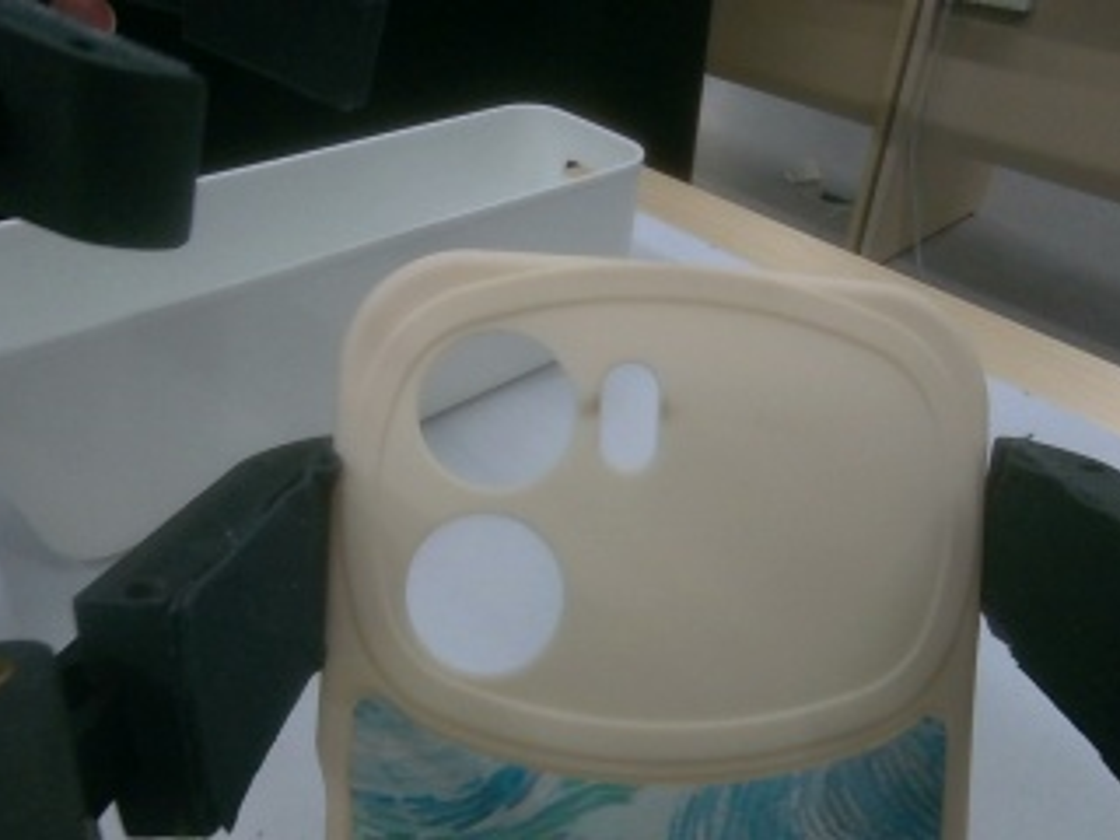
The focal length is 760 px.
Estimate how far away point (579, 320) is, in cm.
8.0
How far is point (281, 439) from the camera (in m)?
0.29
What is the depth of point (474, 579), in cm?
27.2
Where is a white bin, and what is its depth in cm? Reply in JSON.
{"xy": [117, 369], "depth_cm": 23.6}
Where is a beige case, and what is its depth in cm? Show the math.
Location: (757, 638)
Edges: (337, 540), (977, 572)
Size in pixels = √((977 - 337)² + (572 - 540)²) = 641 px
True size ≈ 7.0 cm
Depth = focal length × true size / size in pixels = 760 × 7.0 / 641 = 8.3 cm
